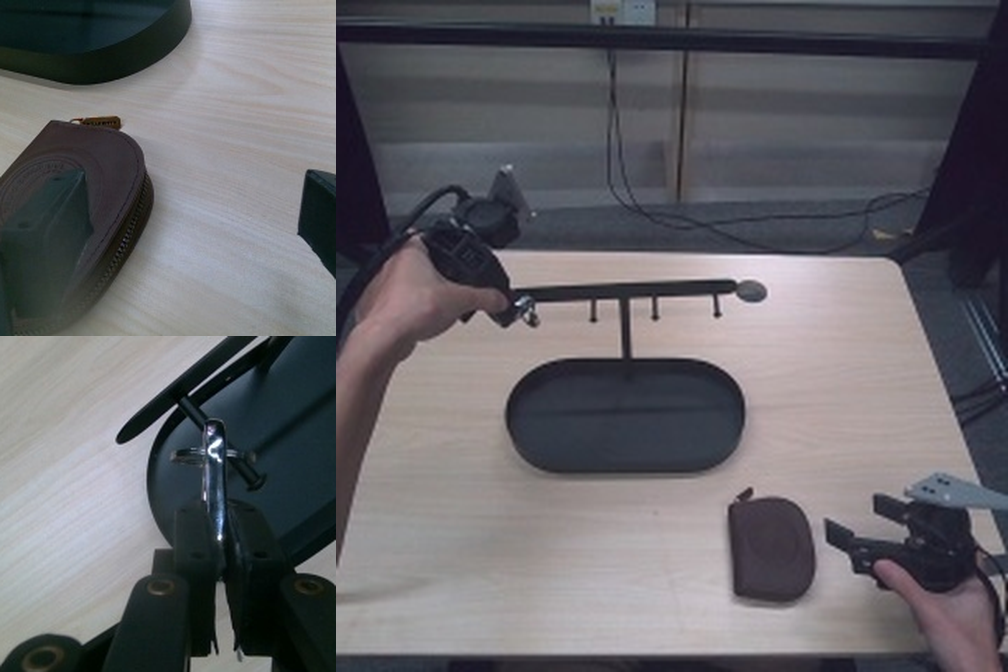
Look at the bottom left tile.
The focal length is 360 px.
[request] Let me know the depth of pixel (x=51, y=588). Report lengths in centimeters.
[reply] Looks like 30.6 cm.
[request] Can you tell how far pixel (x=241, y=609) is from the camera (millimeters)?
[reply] Roughly 79 mm.
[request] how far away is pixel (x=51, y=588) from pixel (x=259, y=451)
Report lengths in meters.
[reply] Around 0.210 m, point to point.
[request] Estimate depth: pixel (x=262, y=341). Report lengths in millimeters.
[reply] Somewhere near 284 mm.
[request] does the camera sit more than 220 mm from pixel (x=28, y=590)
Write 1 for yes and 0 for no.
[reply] 1
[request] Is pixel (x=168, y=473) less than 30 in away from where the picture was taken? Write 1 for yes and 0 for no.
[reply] 1
